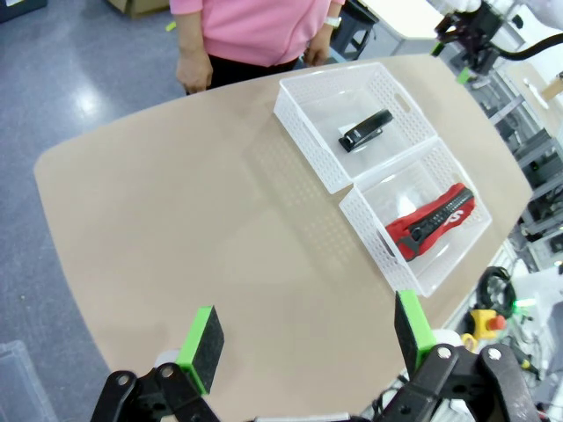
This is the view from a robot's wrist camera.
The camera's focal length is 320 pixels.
how far away is the point at (420, 388) from the camera in this shot
Answer in cm.
Around 7.3 cm.

distance camera the point at (62, 63)
Answer in cm.
Around 146.4 cm.

From the camera's point of view, is the point at (367, 271) or the point at (98, 288) farther away?
The point at (367, 271).

Work out how far the point at (509, 309) is from the camera's viewpoint. Answer in cm.
Around 74.4 cm.

